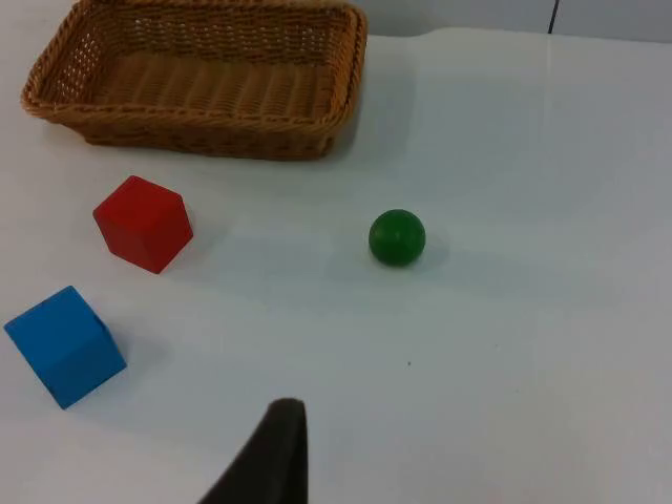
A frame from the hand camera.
Input: The green ball at <397, 236>: how wide?
[A] 4.4 cm
[B] 2.5 cm
Output: A
Input: When you look at this photo, can you tell me which of the two, the green ball at <397, 236> or the blue cube at <65, 343>, is positioned farther away from the camera that took it?
[A] the blue cube
[B] the green ball
Output: B
Input: The red cube at <144, 223> — how wide is it in reality?
[A] 12.3 cm
[B] 3.7 cm
[C] 22.2 cm
[D] 6.8 cm
Output: D
Input: which is nearer, the basket at <189, 138> or the red cube at <144, 223>
[A] the basket
[B] the red cube
Output: B
